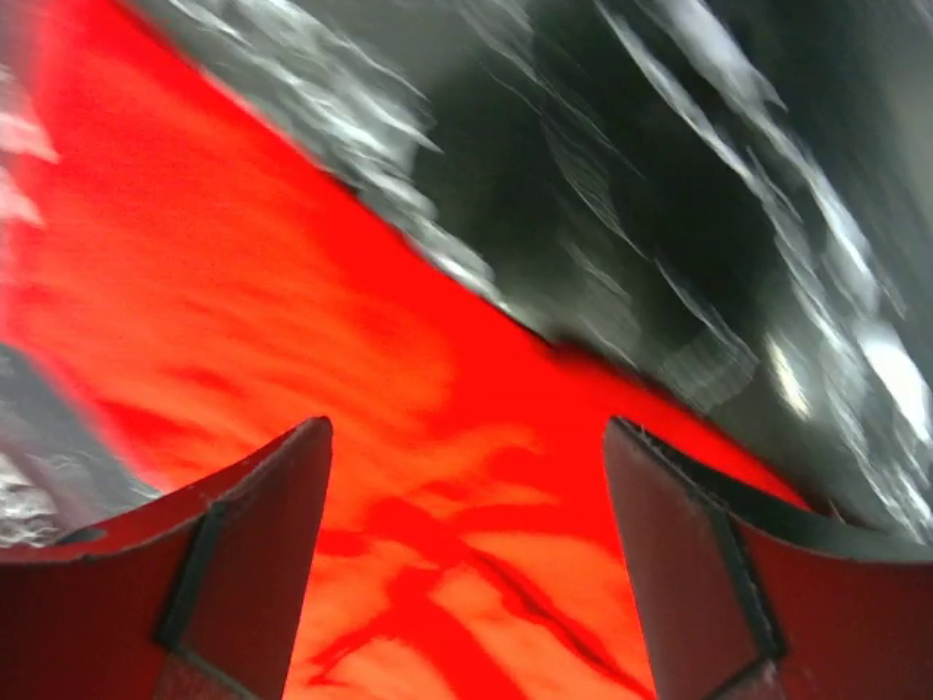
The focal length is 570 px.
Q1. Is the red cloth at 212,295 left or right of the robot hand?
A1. left

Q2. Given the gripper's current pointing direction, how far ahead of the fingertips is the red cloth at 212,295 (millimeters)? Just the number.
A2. 78

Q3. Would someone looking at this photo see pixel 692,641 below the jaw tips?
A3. yes

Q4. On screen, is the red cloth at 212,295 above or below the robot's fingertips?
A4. above

